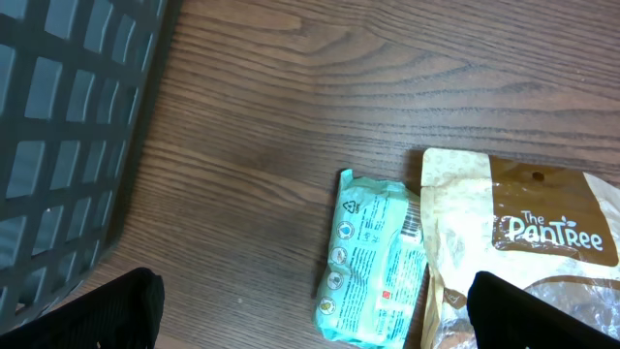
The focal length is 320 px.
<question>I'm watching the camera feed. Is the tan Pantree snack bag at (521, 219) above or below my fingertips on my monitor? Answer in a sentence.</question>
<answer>In the photo, the tan Pantree snack bag at (521, 219) is above the fingertips.</answer>
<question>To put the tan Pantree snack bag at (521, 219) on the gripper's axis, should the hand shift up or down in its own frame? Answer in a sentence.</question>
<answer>It's down in the gripper's frame.</answer>
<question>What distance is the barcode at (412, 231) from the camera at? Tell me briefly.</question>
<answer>227 mm.</answer>
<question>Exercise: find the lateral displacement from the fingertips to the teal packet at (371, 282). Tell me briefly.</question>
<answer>Should be 44 mm right.</answer>
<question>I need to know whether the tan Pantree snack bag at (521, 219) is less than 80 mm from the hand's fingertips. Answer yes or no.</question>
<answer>No</answer>
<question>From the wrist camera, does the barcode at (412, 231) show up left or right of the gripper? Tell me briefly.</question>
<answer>Easy: right.</answer>
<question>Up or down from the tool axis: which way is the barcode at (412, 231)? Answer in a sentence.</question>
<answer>You'd move down.</answer>
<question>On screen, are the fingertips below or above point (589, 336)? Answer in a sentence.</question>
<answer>In the picture, the fingertips are above point (589, 336).</answer>
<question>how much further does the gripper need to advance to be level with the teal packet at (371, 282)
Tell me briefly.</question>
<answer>Around 98 mm forward.</answer>
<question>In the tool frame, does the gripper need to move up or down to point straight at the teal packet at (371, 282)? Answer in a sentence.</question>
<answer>It's down in the gripper's frame.</answer>
